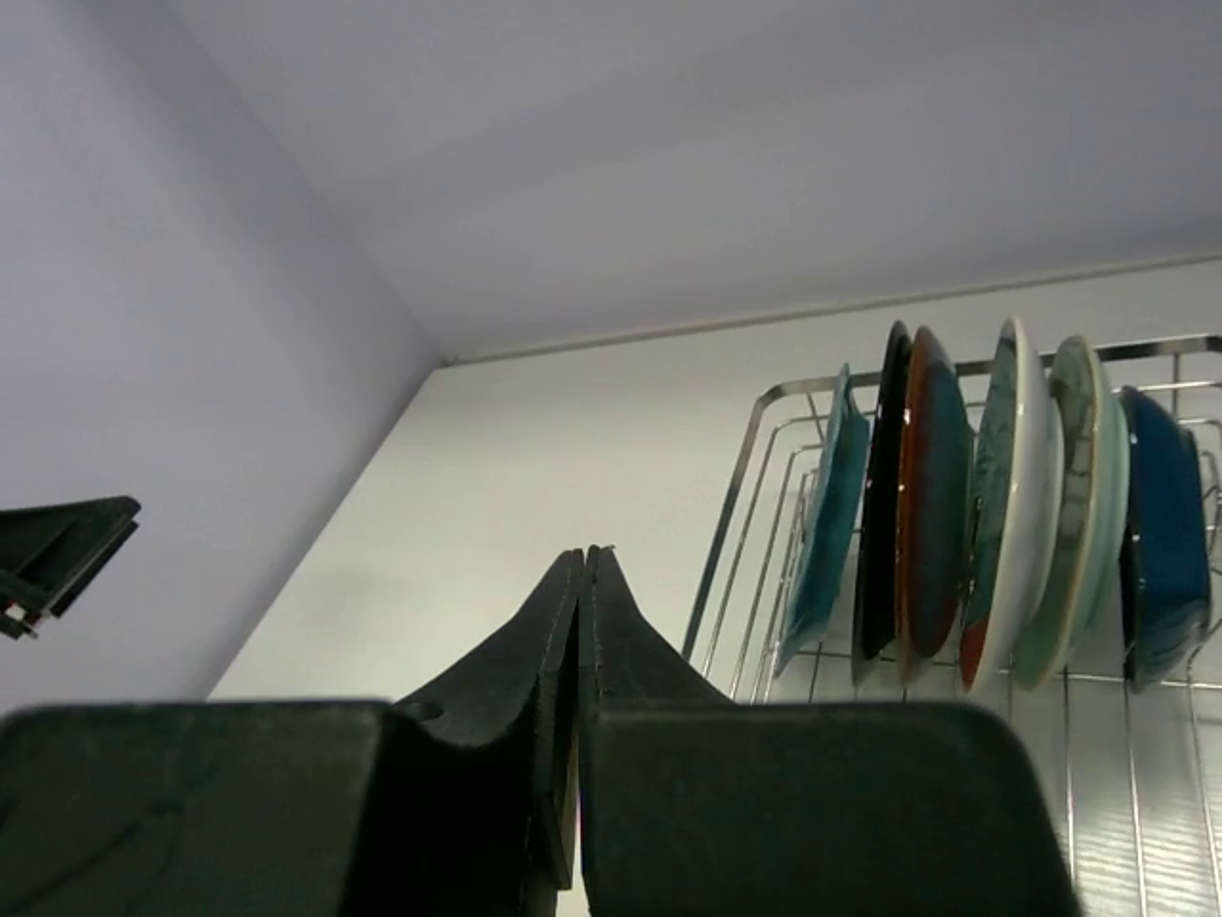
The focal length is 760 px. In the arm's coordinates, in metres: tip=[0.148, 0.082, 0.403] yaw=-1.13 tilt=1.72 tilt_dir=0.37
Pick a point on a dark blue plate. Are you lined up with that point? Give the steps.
Dark blue plate: at (1161, 535)
Going straight down, the gripper lands: below the image
Error right in the image ≈ 0.172 m
Error up in the image ≈ 0.138 m
Image right, in the arm's axes = (cos(yaw), sin(yaw)) = (cos(-1.13), sin(-1.13)) = (0.427, -0.904)
Image up, in the arm's axes = (-sin(yaw), cos(yaw)) = (0.904, 0.427)
Move = error right · image right + error up · image up = 0.172 · (0.427, -0.904) + 0.138 · (0.904, 0.427) = (0.198, -0.097) m
New position = tip + move = (0.148, 0.082) + (0.198, -0.097) = (0.346, -0.015) m
Length of the move = √(0.198² + (-0.097)²) = 0.220 m
Lined up (within 0.02 m)? 0.220 ≥ 0.02, so no
